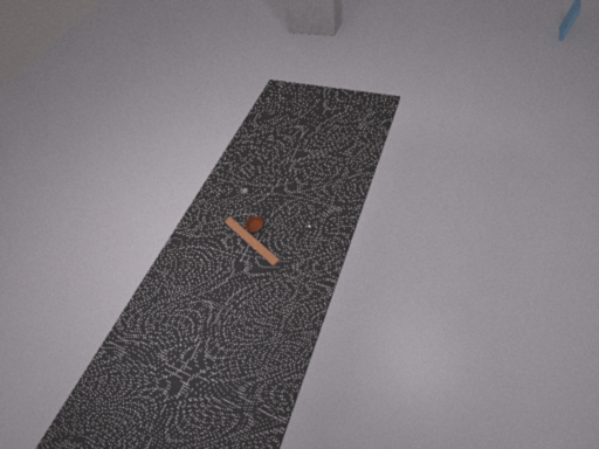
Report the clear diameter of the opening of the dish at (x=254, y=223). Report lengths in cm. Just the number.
6.3
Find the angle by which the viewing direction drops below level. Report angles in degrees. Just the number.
60
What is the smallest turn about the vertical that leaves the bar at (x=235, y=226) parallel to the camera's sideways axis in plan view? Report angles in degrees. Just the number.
44
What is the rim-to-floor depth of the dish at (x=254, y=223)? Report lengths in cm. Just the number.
1.6
